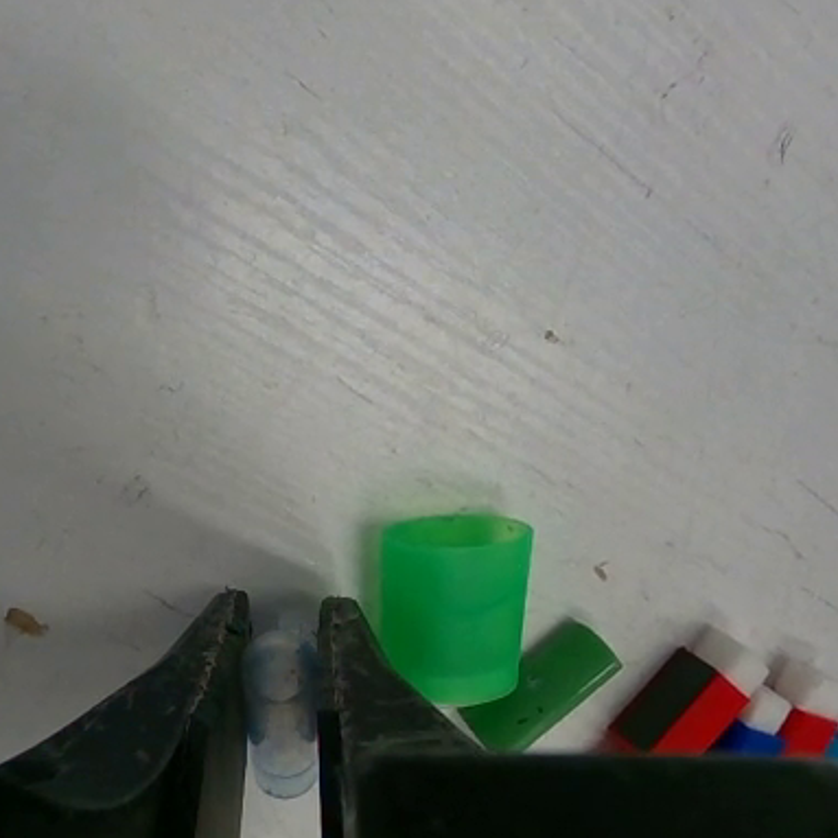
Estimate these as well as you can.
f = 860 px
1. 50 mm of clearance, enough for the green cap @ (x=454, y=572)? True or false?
true
